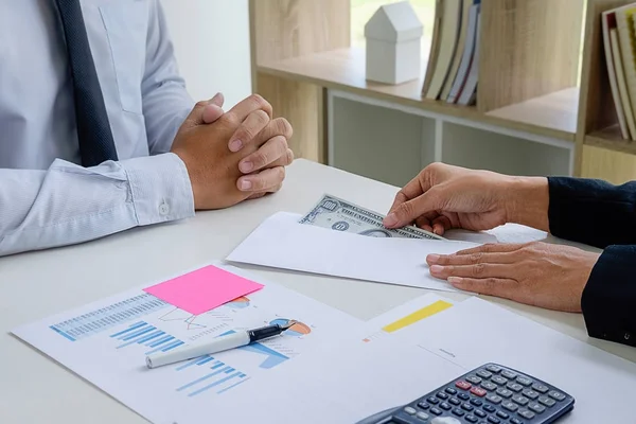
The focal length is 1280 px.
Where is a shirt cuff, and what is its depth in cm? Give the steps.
Pixel: (159, 188)
Edges: (140, 157), (178, 218)
Span in the image = sqrt((178 - 140)**2 + (218 - 157)**2) = 72 px
Real span ~ 6.4 cm
Distance = focal length * real span / span in the image = 1280 * 6.4 / 72 = 113.8 cm
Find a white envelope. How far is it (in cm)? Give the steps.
Pixel: (342, 252)
Edges: (243, 242), (474, 246)
Span in the image = sqrt((474 - 243)**2 + (246 - 242)**2) = 231 px
Real span ~ 19.2 cm
Distance = focal length * real span / span in the image = 1280 * 19.2 / 231 = 106.4 cm
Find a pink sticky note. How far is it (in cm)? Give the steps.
Pixel: (202, 289)
Edges: (144, 290), (261, 284)
Span in the image = sqrt((261 - 144)**2 + (290 - 284)**2) = 117 px
Real span ~ 9.1 cm
Distance = focal length * real span / span in the image = 1280 * 9.1 / 117 = 99.6 cm
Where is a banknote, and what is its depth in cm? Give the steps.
Pixel: (357, 221)
Edges: (312, 210), (443, 239)
Span in the image = sqrt((443 - 312)**2 + (239 - 210)**2) = 134 px
Real span ~ 11.9 cm
Distance = focal length * real span / span in the image = 1280 * 11.9 / 134 = 113.7 cm
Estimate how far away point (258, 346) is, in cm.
92.1
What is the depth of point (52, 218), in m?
1.083
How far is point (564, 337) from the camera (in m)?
0.934
